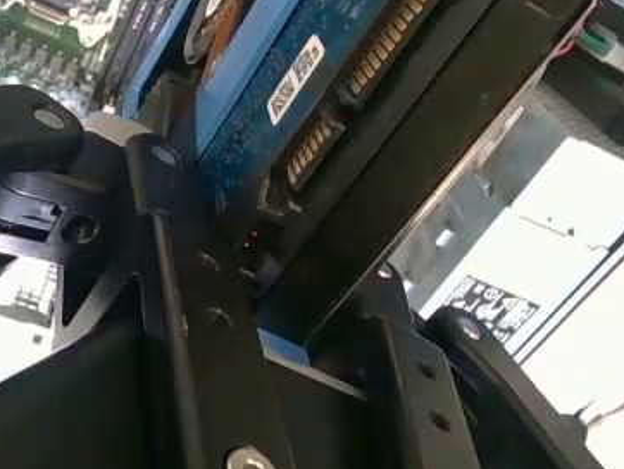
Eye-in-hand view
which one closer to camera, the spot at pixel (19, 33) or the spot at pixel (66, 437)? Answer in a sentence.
Comparing the spot at pixel (19, 33) and the spot at pixel (66, 437), the smaller distance from the camera belongs to the spot at pixel (66, 437).

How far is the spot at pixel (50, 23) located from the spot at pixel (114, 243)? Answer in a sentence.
Between the spot at pixel (50, 23) and the spot at pixel (114, 243), the distance is 349 millimetres.

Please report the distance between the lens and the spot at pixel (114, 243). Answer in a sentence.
The spot at pixel (114, 243) lies at roughly 103 millimetres from the camera.

